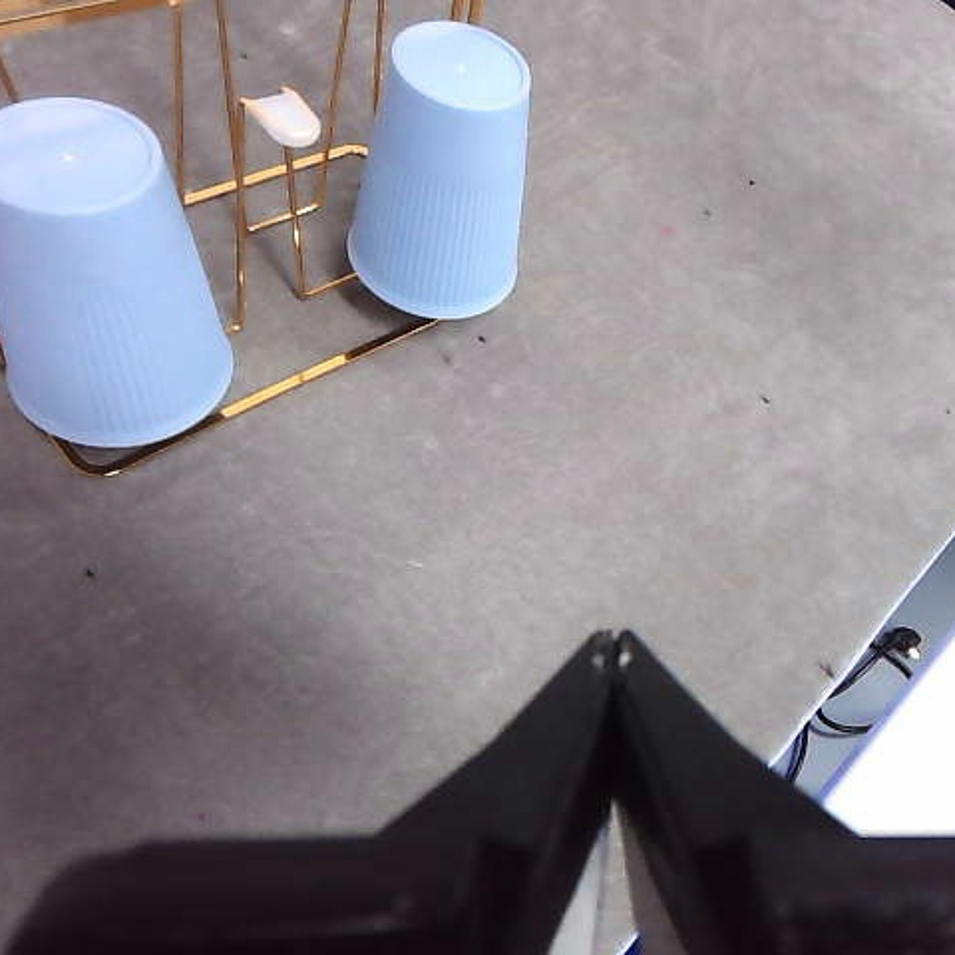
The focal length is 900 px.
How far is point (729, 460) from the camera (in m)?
0.492
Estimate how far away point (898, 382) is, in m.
0.561
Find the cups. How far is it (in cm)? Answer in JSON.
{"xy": [90, 269], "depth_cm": 29.7}
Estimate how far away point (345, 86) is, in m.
0.558
